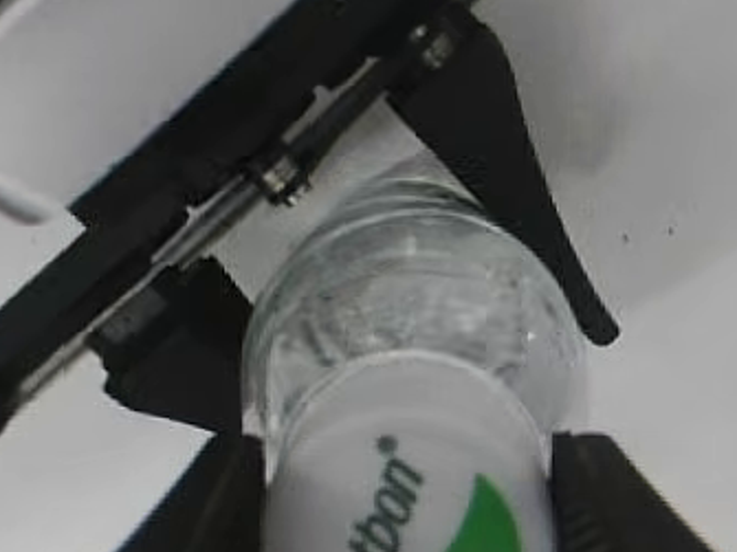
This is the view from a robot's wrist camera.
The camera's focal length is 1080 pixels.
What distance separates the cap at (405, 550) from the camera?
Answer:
Maybe 10.4 cm.
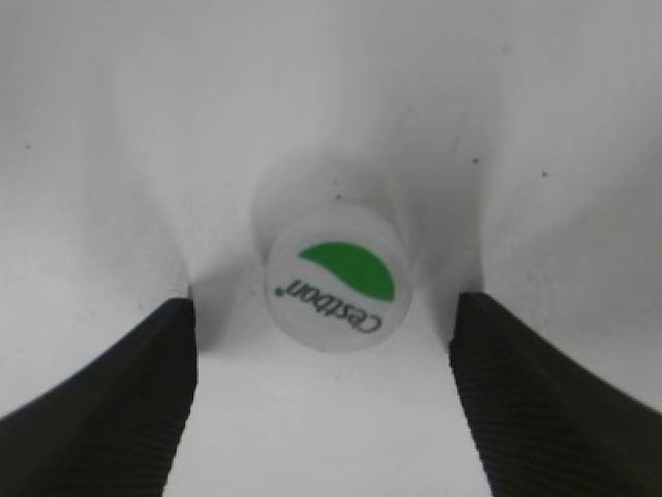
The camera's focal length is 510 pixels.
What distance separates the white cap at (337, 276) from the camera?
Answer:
Maybe 8.9 cm.
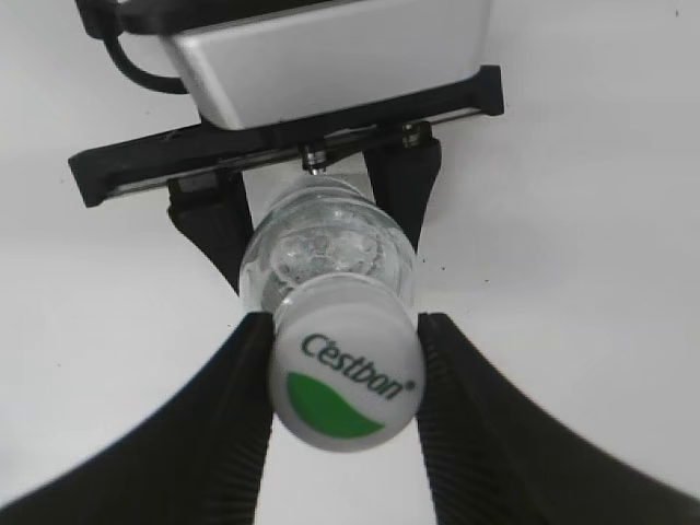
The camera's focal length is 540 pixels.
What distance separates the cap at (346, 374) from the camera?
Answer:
Maybe 10.3 cm.
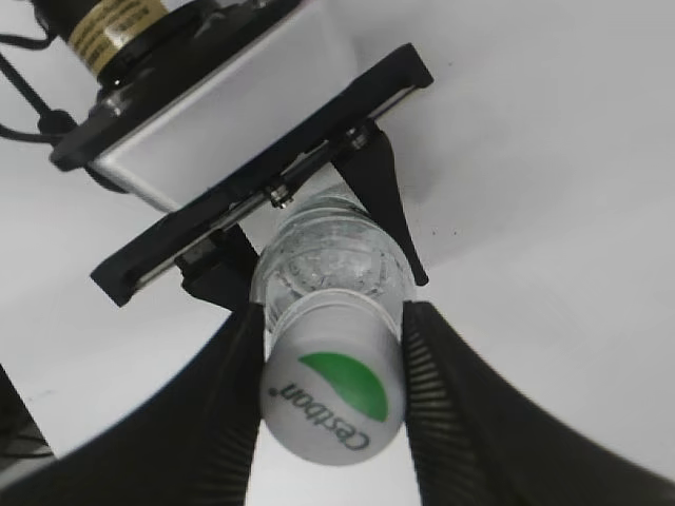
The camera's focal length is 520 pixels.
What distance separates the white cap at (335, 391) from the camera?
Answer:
Maybe 9.9 cm.
